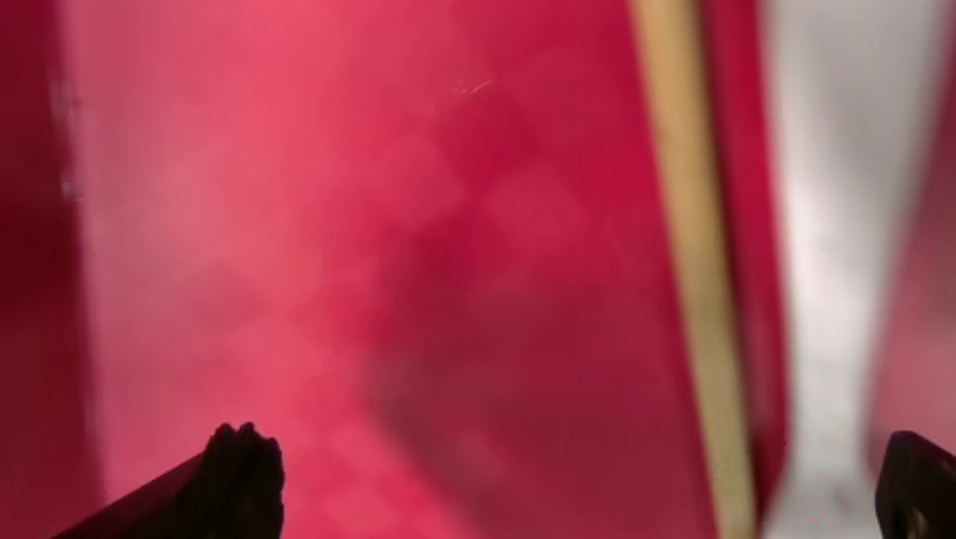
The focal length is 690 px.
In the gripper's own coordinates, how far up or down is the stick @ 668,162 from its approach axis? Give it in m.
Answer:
up: 0.04 metres
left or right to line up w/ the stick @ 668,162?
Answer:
right
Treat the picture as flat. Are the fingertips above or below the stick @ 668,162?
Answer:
below
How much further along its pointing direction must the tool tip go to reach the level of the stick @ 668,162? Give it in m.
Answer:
0.02 metres
